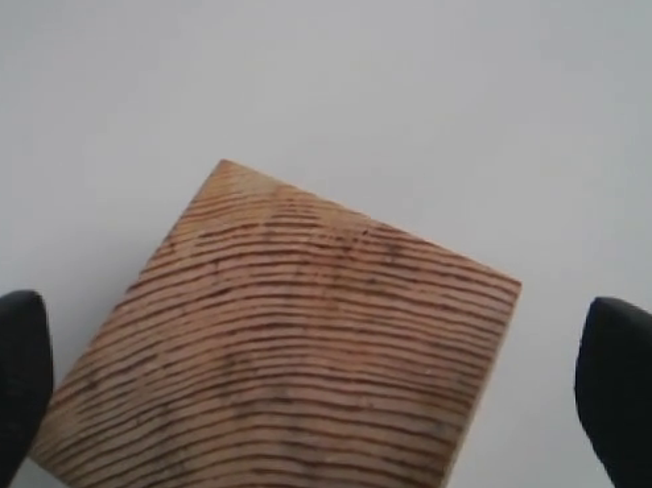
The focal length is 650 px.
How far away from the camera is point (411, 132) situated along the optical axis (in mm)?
249

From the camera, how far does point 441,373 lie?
0.434 ft

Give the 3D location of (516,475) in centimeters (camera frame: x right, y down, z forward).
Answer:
(5.4, 6.5, 19.4)

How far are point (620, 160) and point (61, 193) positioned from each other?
21.0cm

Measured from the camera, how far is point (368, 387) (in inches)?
5.22

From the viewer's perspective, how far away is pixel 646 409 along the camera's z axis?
0.103 metres

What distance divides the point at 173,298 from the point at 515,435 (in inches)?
4.43

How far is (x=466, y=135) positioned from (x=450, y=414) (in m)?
0.142

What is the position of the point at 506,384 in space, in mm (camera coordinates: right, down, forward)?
(55, 42, 205)

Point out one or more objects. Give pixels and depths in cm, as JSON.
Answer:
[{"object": "cube", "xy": [296, 364], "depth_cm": 13.6}]

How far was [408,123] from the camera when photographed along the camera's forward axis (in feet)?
0.824

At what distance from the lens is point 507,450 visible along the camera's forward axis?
197mm

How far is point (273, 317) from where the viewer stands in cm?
14.2

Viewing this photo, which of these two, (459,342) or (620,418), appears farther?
(459,342)

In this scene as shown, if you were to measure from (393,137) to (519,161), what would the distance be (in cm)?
4.7

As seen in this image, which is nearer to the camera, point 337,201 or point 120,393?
point 120,393

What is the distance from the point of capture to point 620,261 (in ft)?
0.718

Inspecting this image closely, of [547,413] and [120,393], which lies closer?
[120,393]
